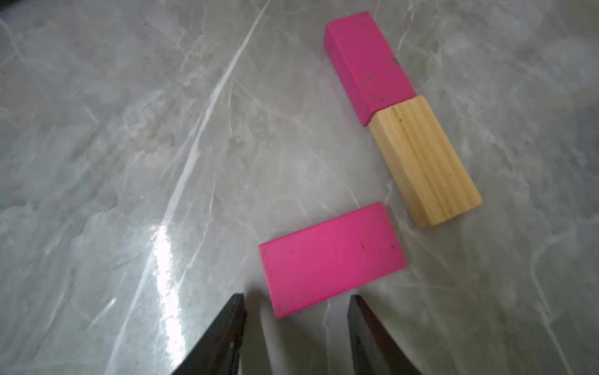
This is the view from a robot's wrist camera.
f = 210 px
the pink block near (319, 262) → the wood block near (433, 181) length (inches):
2.6
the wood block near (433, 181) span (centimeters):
5.9
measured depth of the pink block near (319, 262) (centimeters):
9.1
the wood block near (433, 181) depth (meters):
0.102
